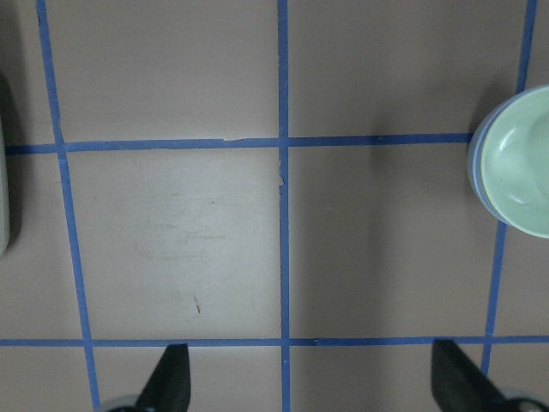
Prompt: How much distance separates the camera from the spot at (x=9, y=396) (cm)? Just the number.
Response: 50.8

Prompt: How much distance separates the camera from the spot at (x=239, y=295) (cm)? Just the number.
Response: 46.6

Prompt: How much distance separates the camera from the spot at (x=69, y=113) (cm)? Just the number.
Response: 42.3

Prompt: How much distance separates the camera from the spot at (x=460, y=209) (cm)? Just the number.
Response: 43.5

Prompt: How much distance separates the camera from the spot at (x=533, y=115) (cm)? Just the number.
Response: 39.1

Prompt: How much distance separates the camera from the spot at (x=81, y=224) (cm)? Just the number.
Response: 45.1

